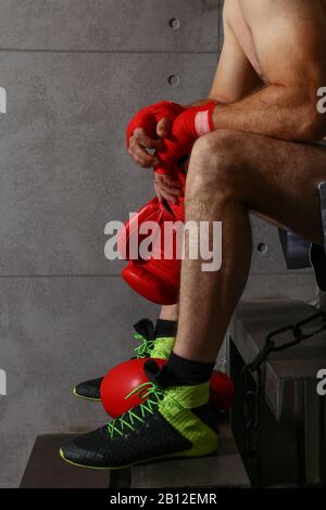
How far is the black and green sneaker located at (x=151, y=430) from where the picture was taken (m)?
1.69 metres

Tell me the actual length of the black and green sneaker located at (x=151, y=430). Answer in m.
0.27 metres

